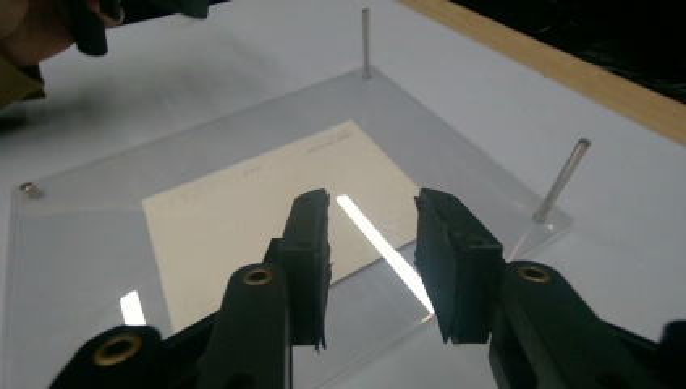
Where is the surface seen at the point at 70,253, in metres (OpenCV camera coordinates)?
(-0.182, 0.040, 0.233)

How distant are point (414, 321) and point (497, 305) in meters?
0.137

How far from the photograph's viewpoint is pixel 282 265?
73 mm

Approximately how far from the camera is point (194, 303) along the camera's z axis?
208 mm

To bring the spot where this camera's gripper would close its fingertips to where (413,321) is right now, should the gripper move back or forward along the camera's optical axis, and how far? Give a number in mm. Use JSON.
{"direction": "forward", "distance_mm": 86}

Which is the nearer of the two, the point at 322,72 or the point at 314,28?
the point at 322,72

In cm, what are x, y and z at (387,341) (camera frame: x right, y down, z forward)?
(2.5, 8.0, 19.2)

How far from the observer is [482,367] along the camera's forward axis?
0.181m

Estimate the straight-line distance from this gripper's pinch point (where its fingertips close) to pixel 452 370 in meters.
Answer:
0.119

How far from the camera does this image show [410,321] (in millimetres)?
198

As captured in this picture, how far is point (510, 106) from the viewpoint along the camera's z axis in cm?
32.8

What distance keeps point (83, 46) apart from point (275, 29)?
0.212m

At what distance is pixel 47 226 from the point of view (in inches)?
9.77

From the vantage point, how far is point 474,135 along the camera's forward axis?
302 millimetres

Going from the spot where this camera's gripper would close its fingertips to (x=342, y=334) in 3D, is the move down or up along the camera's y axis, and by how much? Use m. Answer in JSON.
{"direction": "down", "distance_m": 0.071}

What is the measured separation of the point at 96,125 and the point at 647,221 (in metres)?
0.454

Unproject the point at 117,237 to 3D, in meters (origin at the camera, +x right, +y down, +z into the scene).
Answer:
(-0.155, 0.030, 0.241)

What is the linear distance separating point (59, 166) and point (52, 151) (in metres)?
0.024

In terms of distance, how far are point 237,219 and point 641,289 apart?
0.258m

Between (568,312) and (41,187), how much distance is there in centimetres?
34.9

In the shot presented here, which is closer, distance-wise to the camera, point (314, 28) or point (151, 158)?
point (151, 158)

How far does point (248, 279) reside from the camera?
68 mm

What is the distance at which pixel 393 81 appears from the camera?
1.187 ft

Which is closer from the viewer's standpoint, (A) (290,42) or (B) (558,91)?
(B) (558,91)

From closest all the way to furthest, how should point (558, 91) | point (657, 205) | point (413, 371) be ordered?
point (413, 371) < point (657, 205) < point (558, 91)

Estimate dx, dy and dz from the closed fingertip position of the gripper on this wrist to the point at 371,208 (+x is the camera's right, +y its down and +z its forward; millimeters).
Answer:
(12, 3, 140)

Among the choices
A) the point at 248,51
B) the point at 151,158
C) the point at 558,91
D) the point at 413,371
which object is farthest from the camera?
the point at 248,51
